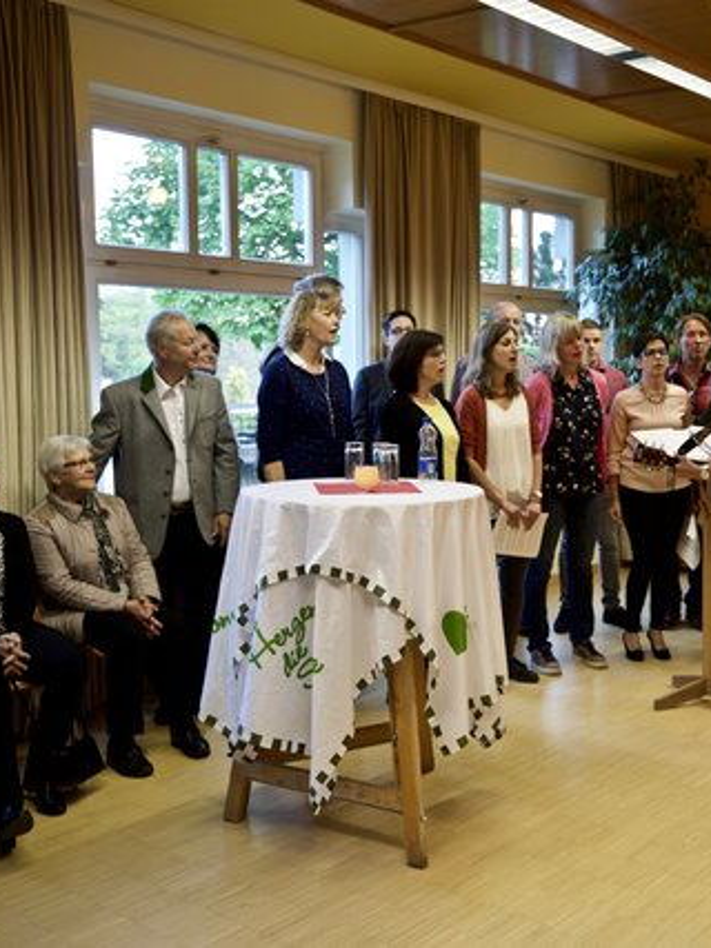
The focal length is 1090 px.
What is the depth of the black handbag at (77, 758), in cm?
347.1
